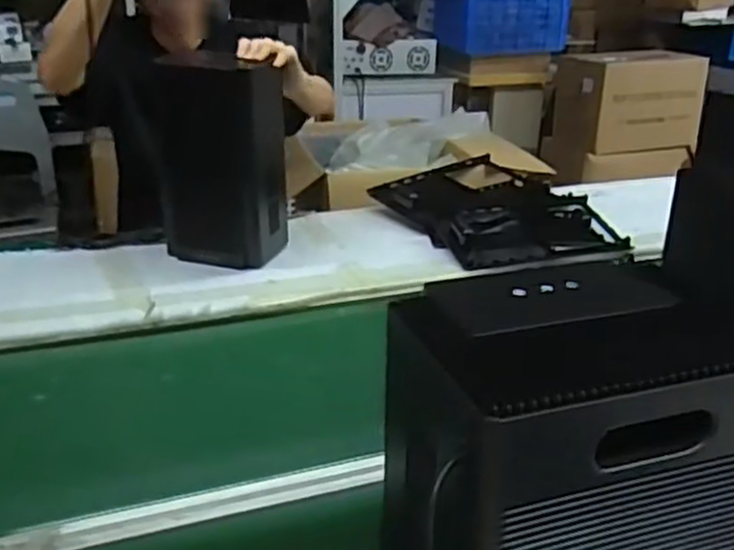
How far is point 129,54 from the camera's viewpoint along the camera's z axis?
1526 mm

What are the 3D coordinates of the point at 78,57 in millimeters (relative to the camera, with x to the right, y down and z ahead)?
(-510, -386, 1321)

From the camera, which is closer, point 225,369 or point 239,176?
point 225,369

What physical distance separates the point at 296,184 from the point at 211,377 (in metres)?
0.848

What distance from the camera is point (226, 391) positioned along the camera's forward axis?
104.8 cm

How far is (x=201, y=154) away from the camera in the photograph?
127.1 cm

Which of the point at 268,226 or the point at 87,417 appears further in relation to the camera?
the point at 268,226

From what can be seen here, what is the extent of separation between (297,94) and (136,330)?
1.736 feet

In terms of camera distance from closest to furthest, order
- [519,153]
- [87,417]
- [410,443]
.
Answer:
[410,443]
[87,417]
[519,153]

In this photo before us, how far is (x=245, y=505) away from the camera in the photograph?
0.797 m

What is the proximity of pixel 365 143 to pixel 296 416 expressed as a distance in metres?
1.326

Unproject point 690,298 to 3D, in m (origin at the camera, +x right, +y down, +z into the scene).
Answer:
(0.297, 0.022, 0.686)

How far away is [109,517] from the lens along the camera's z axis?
29.84 inches

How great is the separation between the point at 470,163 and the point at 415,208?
0.304 m

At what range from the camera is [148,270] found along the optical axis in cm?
130.6

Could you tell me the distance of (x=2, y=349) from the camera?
3.460 feet

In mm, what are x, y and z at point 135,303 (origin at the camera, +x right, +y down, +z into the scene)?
(-361, 44, 1165)

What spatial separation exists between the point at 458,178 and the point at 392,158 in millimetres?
411

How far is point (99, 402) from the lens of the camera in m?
1.003

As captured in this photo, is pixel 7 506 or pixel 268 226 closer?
pixel 7 506

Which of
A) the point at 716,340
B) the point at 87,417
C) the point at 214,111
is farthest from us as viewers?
the point at 214,111

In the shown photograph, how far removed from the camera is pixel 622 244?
143.1 centimetres

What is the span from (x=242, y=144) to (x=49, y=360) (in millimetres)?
459
